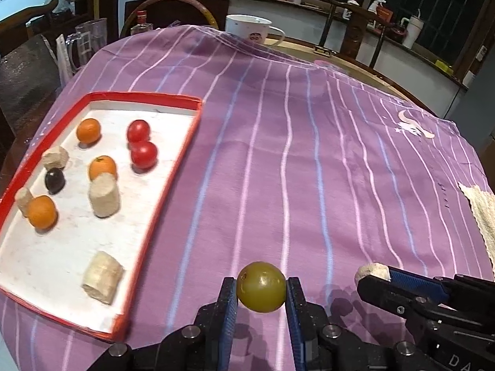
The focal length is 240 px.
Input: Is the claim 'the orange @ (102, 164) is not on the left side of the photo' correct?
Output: No.
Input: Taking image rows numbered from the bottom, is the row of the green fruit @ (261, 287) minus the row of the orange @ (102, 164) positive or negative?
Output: Negative.
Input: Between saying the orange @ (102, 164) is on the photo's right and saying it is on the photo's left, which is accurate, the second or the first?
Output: The second.
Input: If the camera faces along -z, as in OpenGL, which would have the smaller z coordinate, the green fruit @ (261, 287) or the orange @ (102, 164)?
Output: The orange.
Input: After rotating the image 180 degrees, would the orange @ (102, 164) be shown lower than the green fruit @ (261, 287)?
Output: Yes.
